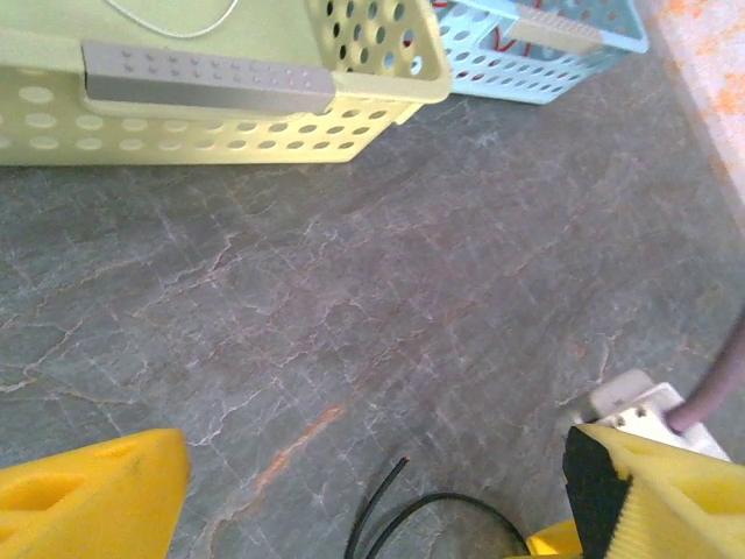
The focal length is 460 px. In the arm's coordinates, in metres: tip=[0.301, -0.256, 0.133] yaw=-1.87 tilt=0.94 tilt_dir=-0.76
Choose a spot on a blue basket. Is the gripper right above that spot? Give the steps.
Blue basket: pixel (518, 51)
Where the gripper would land: (227, 452)
Gap right in the image ≈ 0.142 m
Gap up in the image ≈ 0.236 m
Image right, in the arm's axes = (cos(yaw), sin(yaw)) = (cos(-1.87), sin(-1.87)) = (-0.295, -0.956)
Image up, in the arm's axes = (-sin(yaw), cos(yaw)) = (0.956, -0.295)
Move = gap right × image right + gap up × image up = 0.142 × (-0.295, -0.956) + 0.236 × (0.956, -0.295) = (0.184, -0.205) m
Target = tip + move = (0.301, -0.256) + (0.184, -0.205) = (0.485, -0.461) m
Distance to move = √(0.184² + (-0.205)²) = 0.275 m
Lined up (within 0.02 m)? 0.275 ≥ 0.02, so no
